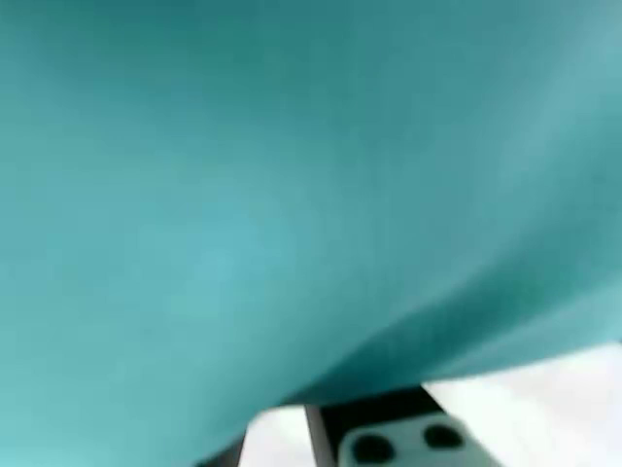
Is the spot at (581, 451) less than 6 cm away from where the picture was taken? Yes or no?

no

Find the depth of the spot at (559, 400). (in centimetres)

13.2 cm

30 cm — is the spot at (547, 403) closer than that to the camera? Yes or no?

yes

